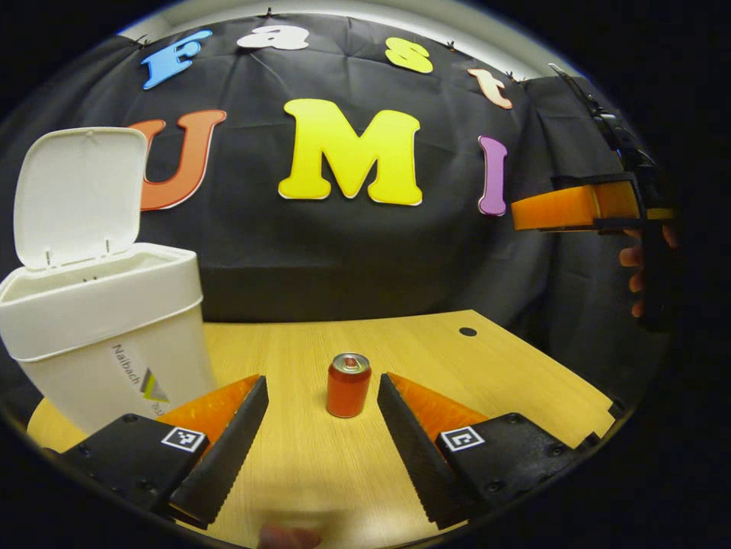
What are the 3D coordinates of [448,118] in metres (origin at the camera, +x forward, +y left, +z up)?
(0.574, -0.279, 0.536)

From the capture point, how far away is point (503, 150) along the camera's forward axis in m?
0.601

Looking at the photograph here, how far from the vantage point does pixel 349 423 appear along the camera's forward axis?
0.301m

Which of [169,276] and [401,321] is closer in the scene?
[169,276]

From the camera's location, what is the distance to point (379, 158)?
19.95 inches

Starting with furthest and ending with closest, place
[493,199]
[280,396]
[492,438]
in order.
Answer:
1. [493,199]
2. [280,396]
3. [492,438]

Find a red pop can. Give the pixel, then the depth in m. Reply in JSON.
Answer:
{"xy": [349, 385], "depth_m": 0.286}

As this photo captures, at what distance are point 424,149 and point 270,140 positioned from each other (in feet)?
1.245

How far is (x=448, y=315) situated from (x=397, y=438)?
0.673 metres

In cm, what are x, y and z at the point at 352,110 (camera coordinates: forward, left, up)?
(46.1, 1.2, 44.3)

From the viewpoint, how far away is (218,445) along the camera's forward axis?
0.056 meters

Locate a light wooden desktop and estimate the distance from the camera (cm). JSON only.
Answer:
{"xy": [497, 358], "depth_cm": 49.0}

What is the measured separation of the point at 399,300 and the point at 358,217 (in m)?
0.284

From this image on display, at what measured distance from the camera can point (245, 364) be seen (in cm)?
40.5

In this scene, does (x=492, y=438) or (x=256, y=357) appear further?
(x=256, y=357)

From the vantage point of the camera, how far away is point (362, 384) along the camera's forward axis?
0.294 metres

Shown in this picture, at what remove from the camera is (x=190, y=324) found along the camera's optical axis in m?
0.155

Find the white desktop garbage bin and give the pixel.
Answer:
(101, 335)

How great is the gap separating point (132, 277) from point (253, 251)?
0.399 metres

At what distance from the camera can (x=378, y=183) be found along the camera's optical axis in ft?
1.706
